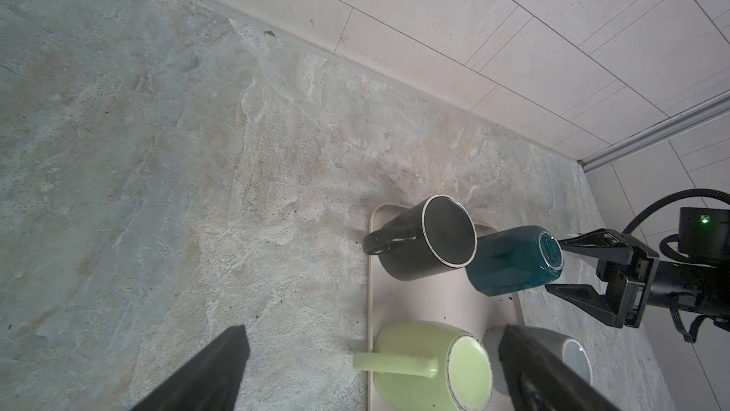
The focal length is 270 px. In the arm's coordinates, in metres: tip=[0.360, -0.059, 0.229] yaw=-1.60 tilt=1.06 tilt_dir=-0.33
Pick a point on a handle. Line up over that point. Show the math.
Handle: at (367, 361)
Where the gripper would land: (266, 348)
Gap right in the picture ≈ 0.086 m
Gap up in the picture ≈ -0.011 m
Picture right, in the arm's axes = (cos(yaw), sin(yaw)) = (cos(-1.60), sin(-1.60)) = (-0.029, -1.000)
Picture up, in the arm's axes = (-sin(yaw), cos(yaw)) = (1.000, -0.029)
Move = gap right × picture right + gap up × picture up = 0.086 × (-0.029, -1.000) + (-0.011) × (1.000, -0.029) = (-0.013, -0.086) m
Target = tip + move = (0.360, -0.059) + (-0.013, -0.086) = (0.347, -0.145) m
Length of the move = √((-0.013)² + (-0.086)²) = 0.087 m
Lined up before the move (within 0.02 m)? 0.087 ≥ 0.02, so no
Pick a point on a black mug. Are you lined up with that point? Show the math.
Black mug: at (423, 245)
Where the gripper would land: (266, 348)
Gap right in the picture ≈ 0.126 m
Gap up in the picture ≈ 0.085 m
Picture right, in the arm's axes = (cos(yaw), sin(yaw)) = (cos(-1.60), sin(-1.60)) = (-0.029, -1.000)
Picture up, in the arm's axes = (-sin(yaw), cos(yaw)) = (1.000, -0.029)
Move = gap right × picture right + gap up × picture up = 0.126 × (-0.029, -1.000) + 0.085 × (1.000, -0.029) = (0.081, -0.128) m
Target = tip + move = (0.360, -0.059) + (0.081, -0.128) = (0.441, -0.187) m
Length of the move = √(0.081² + (-0.128)²) = 0.151 m
Lined up (within 0.02 m)? 0.151 ≥ 0.02, so no
